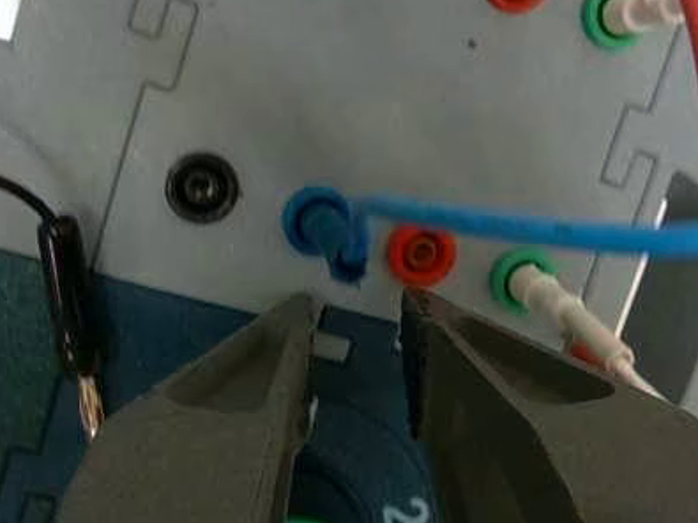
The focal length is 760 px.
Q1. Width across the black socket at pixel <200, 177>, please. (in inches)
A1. It's about 0.5 inches across.

